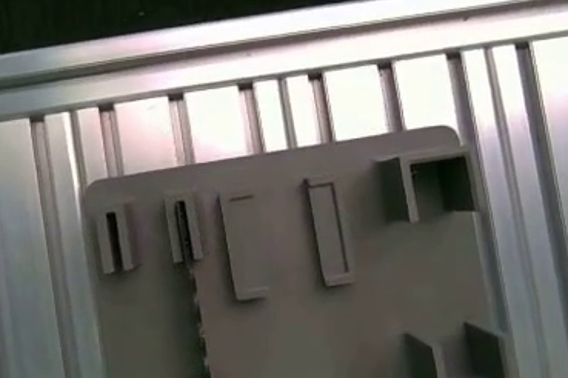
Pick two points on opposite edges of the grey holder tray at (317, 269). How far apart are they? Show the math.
Real size ≈ 20.9 cm
Opposite edges: (108, 365), (489, 310)
Size in the image = √((489 − 108)² + (365 − 310)²) = 385 px
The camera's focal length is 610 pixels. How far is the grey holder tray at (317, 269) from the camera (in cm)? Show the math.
Depth = focal length × real size / size in the image = 610 × 20.9 / 385 = 33.1 cm
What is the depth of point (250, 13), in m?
1.17
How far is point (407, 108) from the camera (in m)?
0.34
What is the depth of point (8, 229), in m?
0.34
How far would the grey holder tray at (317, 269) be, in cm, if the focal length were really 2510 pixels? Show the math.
Depth = focal length × real size / size in the image = 2510 × 20.9 / 385 = 136.3 cm
